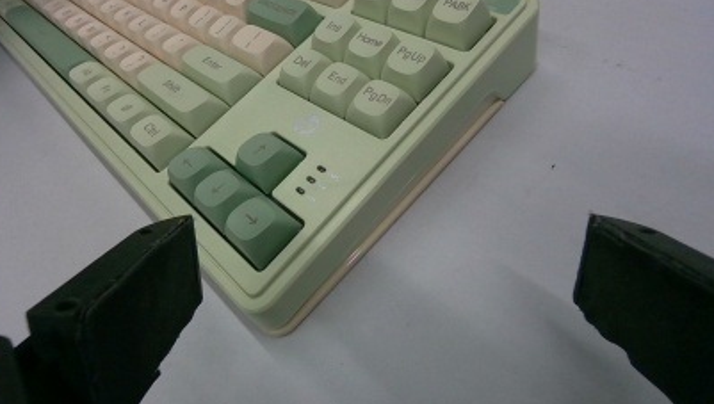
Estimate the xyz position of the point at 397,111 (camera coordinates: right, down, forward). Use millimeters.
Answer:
(14, -30, 129)

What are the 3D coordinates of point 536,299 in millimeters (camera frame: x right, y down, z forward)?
(53, 29, 115)

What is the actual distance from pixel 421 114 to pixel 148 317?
0.098 m

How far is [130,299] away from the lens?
6.5 cm

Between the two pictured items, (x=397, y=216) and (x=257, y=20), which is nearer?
(x=397, y=216)

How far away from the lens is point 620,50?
0.538 feet

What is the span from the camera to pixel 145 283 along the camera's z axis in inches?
2.68

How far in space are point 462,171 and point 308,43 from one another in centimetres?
7.8

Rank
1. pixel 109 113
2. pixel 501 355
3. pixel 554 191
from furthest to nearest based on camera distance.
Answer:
pixel 109 113 > pixel 554 191 > pixel 501 355

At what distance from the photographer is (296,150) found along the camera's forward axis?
13.2 cm

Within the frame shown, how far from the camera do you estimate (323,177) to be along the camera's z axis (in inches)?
4.87

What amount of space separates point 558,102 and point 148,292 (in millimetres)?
157

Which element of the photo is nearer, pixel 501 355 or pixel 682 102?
pixel 501 355

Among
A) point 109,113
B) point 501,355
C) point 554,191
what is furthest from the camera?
point 109,113

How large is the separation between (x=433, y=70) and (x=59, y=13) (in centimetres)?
23.2

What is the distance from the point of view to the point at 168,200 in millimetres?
134

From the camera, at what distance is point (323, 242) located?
0.377ft

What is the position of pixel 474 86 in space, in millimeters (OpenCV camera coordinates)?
(41, -41, 137)

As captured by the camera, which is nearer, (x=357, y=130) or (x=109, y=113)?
(x=357, y=130)

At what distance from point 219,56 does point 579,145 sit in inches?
5.73

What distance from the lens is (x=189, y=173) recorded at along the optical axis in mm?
130

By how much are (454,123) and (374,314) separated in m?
0.072

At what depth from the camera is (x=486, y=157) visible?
0.483ft
